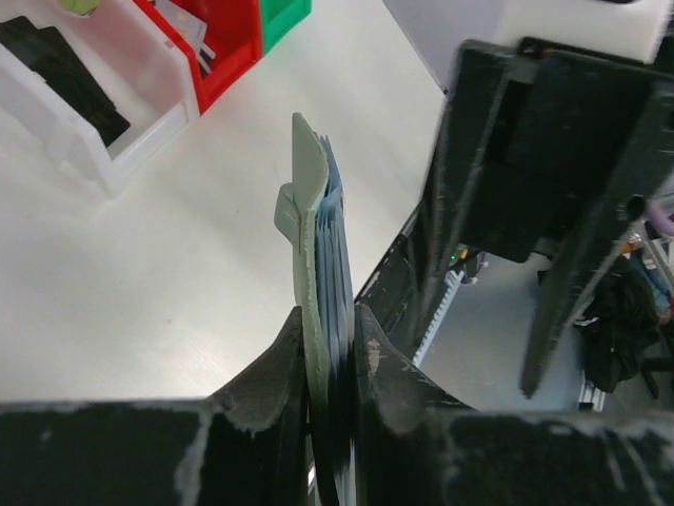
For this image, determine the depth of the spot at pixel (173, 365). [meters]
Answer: 0.402m
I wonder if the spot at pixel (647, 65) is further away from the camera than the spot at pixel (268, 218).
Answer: No
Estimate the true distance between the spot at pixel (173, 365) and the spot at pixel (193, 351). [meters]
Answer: 0.021m
